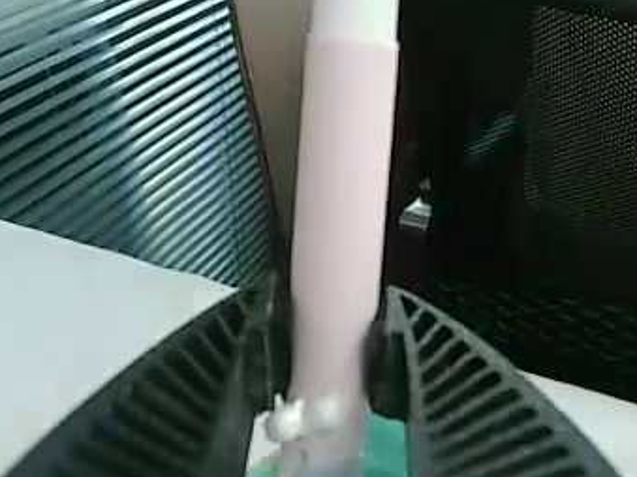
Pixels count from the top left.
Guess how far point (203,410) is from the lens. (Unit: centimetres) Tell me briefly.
The depth of point (203,410) is 10.4 centimetres.

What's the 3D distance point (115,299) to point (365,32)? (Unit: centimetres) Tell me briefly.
The distance from point (115,299) to point (365,32) is 37.3 centimetres.

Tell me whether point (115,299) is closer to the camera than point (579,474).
no

